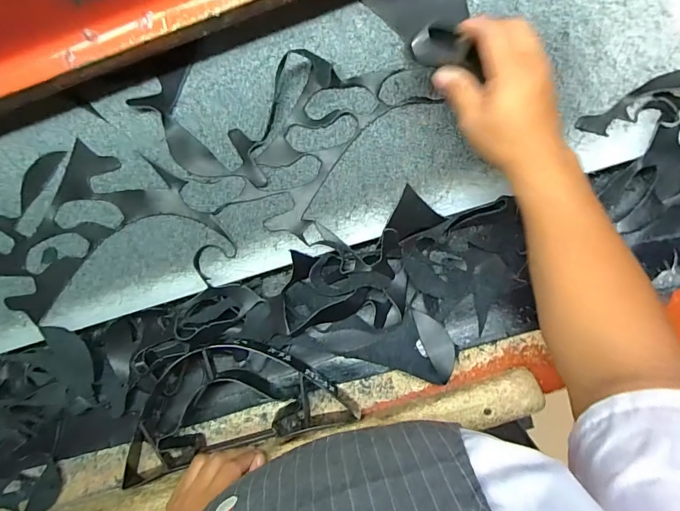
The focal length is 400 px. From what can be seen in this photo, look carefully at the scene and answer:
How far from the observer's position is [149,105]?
441 mm

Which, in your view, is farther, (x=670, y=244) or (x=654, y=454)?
(x=670, y=244)

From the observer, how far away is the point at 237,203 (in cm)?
44.1

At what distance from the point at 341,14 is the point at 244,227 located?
246 millimetres

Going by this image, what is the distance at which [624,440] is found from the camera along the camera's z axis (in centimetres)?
25.4

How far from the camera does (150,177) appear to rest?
17.51 inches

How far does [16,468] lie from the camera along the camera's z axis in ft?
1.533

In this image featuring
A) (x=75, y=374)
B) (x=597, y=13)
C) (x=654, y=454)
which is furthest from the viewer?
(x=75, y=374)

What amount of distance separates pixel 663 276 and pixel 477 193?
0.720ft

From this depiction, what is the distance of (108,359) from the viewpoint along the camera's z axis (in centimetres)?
46.4

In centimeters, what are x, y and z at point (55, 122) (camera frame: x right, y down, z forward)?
(-31.1, -14.5, 44.8)

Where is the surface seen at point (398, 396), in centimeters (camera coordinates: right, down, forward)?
(6.7, 15.9, 45.1)

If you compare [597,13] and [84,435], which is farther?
[84,435]

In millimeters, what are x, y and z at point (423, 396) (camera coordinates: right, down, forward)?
(93, 157, 445)

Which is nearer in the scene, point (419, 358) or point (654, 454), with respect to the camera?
point (654, 454)

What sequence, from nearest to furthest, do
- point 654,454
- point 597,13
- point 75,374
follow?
point 654,454, point 597,13, point 75,374

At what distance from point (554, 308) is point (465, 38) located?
0.790 feet

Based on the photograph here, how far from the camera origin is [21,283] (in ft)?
1.464

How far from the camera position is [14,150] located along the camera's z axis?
1.468 feet

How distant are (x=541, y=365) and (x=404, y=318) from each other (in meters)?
0.157

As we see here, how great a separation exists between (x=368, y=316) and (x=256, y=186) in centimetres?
19.0

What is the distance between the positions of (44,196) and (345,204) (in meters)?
0.332

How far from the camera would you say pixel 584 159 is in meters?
0.413
